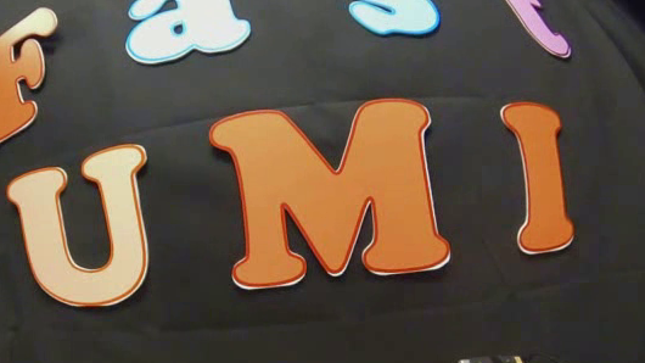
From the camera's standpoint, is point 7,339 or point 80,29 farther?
point 80,29

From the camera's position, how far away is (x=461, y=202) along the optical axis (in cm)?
62.4

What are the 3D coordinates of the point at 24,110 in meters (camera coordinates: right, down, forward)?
(-0.570, -0.210, 0.624)

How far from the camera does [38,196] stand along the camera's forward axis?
58.8cm

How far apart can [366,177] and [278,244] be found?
0.188 m

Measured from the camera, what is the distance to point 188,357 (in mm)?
584

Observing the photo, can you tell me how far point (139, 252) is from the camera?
1.933 feet

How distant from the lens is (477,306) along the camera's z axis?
0.597m

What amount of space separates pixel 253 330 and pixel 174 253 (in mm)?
201

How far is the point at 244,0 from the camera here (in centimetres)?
68.6

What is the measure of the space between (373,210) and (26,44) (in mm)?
811

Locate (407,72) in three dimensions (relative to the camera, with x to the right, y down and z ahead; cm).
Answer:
(16.7, -22.1, 66.8)

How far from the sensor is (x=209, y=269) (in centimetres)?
60.0

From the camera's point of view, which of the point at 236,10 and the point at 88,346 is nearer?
the point at 88,346

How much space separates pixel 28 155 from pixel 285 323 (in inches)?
24.20

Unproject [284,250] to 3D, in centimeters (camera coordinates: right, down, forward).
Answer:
(-6.0, 12.2, 60.6)

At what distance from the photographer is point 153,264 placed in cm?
58.9

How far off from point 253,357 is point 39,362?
44.5 centimetres

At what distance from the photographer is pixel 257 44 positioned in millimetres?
666

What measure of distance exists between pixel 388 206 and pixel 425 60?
0.316 metres
